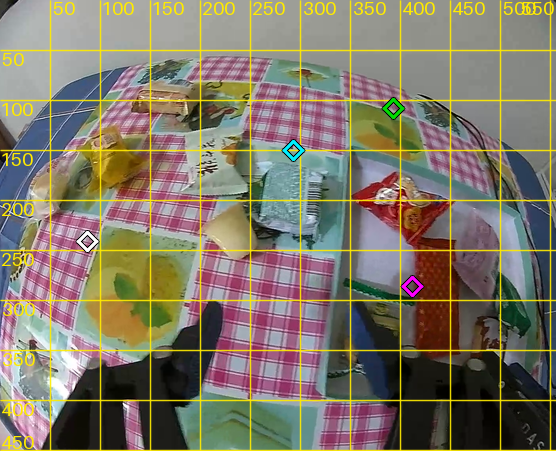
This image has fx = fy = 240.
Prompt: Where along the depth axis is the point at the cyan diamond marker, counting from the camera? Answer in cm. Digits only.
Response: 25.9

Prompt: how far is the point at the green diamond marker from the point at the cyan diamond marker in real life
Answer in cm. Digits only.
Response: 19.5

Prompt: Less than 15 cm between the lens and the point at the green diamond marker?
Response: No

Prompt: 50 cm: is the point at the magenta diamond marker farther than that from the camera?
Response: No

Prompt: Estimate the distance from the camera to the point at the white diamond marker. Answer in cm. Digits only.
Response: 19.9

